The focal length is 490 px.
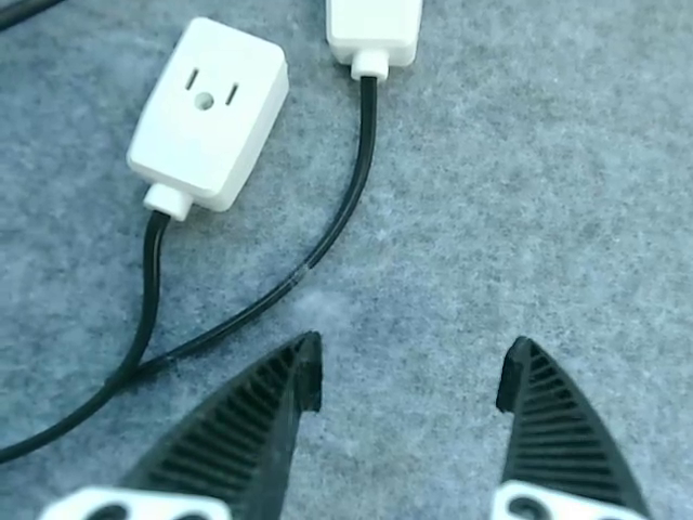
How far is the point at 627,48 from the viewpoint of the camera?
18.2 cm

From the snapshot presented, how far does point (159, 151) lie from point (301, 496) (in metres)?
0.10

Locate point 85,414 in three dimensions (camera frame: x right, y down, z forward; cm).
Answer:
(-7.3, 4.1, 12.9)

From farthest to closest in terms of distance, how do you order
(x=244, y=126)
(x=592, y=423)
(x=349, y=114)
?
1. (x=349, y=114)
2. (x=244, y=126)
3. (x=592, y=423)

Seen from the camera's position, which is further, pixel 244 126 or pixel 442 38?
pixel 442 38

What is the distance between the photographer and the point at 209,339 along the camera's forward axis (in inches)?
5.47

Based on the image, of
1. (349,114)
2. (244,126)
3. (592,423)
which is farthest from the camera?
(349,114)

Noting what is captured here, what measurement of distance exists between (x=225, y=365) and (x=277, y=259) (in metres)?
0.04

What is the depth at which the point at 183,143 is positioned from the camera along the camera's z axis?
13.7 cm

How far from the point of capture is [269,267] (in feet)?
0.49

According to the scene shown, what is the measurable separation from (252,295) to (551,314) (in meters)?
0.09

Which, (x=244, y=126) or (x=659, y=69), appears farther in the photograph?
(x=659, y=69)

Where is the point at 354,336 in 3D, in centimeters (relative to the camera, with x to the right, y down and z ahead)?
(-0.2, 2.3, 14.8)

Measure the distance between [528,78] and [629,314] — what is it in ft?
0.29

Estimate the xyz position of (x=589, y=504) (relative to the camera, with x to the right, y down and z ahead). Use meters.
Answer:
(0.036, 0.038, 0.076)

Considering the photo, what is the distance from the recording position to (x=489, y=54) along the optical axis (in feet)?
0.57

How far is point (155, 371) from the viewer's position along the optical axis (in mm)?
137

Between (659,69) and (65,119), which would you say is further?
(659,69)

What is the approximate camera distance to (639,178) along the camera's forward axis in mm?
171

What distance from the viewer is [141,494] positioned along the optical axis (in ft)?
0.25

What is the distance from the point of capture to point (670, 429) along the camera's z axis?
0.15m

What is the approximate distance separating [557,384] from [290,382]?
0.06 m
